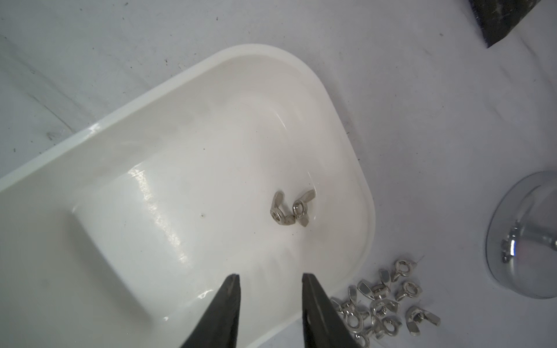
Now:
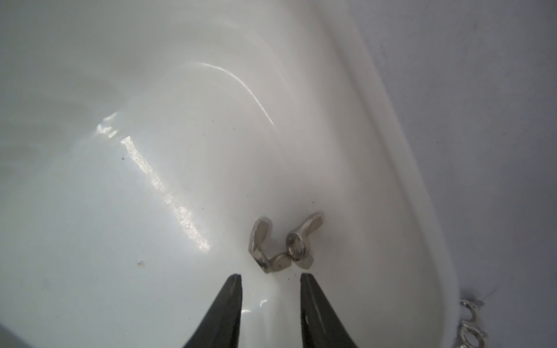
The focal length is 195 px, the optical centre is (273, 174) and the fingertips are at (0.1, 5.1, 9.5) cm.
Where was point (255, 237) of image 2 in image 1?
[275, 202]
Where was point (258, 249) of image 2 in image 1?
[276, 208]
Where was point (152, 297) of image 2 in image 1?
[207, 238]
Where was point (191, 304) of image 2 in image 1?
[231, 245]
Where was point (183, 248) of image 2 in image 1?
[232, 204]
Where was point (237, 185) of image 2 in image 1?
[266, 168]
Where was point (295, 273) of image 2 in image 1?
[297, 230]
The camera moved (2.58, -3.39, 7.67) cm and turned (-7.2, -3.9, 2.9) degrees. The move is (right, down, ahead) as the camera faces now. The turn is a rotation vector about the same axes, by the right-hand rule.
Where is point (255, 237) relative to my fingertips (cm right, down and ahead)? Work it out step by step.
In image 1: (275, 202)
Lens distortion: small
Corrected for the turn = (275, 202) rotated by (7.2, 3.9, -2.9) degrees = (289, 177)
Shift in y = 177 - 237 = -60 px
Pixels from centre = 177 - 174 = 3 px
Depth = (focal length × move down - pixels from centre × move ahead) / shift = (195 × (-3.39) - 3 × 7.67) / (-60) = (-661.05 - 23.01) / (-60) = -684.06 / (-60) = 11.4 cm
Right of the camera ≈ -1.0 cm
Down from the camera ≈ 3.5 cm
Offset = (right, down, depth) - fingertips = (-1.0, 3.5, 11.4) - (0.1, 5.1, 9.5) = (-1.1, -1.6, 1.9) cm
Between the fingers? no
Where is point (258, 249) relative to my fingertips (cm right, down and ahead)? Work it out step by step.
In image 1: (276, 208)
Lens distortion: small
Corrected for the turn = (276, 208) rotated by (7.2, 3.9, -2.9) degrees = (290, 183)
Shift in y = 183 - 249 = -66 px
Pixels from centre = 183 - 174 = 9 px
Depth = (focal length × move down - pixels from centre × move ahead) / shift = (195 × (-3.39) - 9 × 7.67) / (-66) = (-661.05 - 69.03) / (-66) = -730.08 / (-66) = 11.1 cm
Right of the camera ≈ -0.8 cm
Down from the camera ≈ 4.0 cm
Offset = (right, down, depth) - fingertips = (-0.8, 4.0, 11.1) - (0.1, 5.1, 9.5) = (-0.9, -1.1, 1.6) cm
Between the fingers? no
